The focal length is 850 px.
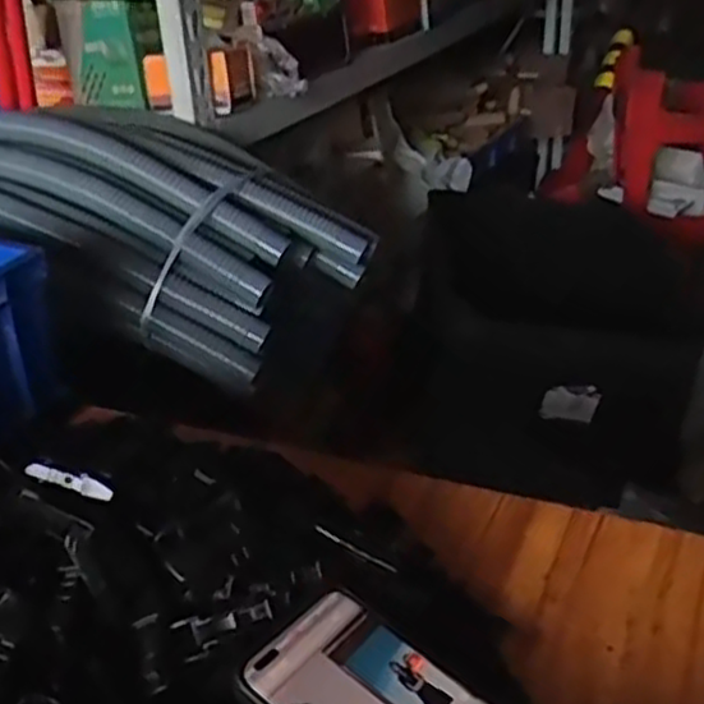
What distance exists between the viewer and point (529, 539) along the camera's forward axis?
527 mm

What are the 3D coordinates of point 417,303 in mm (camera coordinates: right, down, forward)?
(111, -81, 1465)

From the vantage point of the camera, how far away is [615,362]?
1.25 meters

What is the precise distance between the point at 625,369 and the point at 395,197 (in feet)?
1.86

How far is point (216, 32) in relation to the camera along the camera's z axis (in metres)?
1.14

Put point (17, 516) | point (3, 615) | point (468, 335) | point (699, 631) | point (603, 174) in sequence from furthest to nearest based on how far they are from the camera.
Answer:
point (603, 174), point (468, 335), point (699, 631), point (17, 516), point (3, 615)

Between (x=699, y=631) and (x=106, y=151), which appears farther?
(x=106, y=151)

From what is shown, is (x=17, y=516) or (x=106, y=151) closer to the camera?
(x=17, y=516)

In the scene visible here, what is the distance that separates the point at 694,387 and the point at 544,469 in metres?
0.31

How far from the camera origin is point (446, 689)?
15.03 inches

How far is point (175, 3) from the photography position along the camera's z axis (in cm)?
98.4

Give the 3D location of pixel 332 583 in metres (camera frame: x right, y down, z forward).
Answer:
(-0.009, 0.114, 0.415)

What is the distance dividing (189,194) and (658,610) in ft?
2.00

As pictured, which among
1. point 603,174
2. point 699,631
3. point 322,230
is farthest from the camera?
point 603,174

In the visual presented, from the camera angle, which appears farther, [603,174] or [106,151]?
[603,174]

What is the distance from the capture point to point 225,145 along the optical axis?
1.00 m

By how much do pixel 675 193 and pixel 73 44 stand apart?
1.89m

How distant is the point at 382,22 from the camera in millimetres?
1510

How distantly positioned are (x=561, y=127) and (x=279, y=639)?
7.243 ft

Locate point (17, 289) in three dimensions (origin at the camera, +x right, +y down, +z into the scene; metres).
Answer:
(-0.242, -0.045, 0.627)

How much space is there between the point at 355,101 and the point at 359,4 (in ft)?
0.51

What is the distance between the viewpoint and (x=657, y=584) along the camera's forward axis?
0.49m

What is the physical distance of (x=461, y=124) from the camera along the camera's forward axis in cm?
206.7
